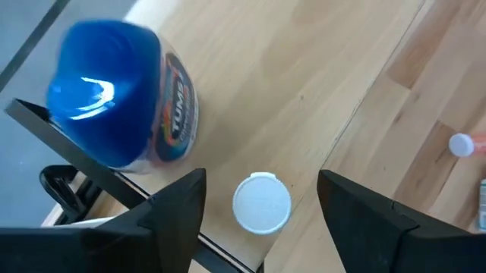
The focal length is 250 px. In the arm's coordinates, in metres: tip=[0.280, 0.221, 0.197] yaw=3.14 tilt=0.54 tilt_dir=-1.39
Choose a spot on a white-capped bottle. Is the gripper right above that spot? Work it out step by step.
White-capped bottle: at (262, 202)
Spot straight below the gripper: (267, 181)
Gap right in the picture ≈ -0.002 m
Gap up in the picture ≈ -0.010 m
Picture right, in the arm's axes = (cos(yaw), sin(yaw)) = (cos(3.14), sin(3.14)) = (-1.000, 0.002)
Picture up, in the arm's axes = (-sin(yaw), cos(yaw)) = (-0.002, -1.000)
Move = gap right * picture right + gap up * picture up = -0.002 * (-1.000, 0.002) + (-0.010) * (-0.002, -1.000) = (0.002, 0.010) m
Target = tip + move = (0.280, 0.221) + (0.002, 0.010) = (0.282, 0.231) m
Length of the move = sqrt(0.002^2 + 0.010^2) = 0.010 m
Lined up (within 0.02 m)? 0.010 < 0.02, so yes
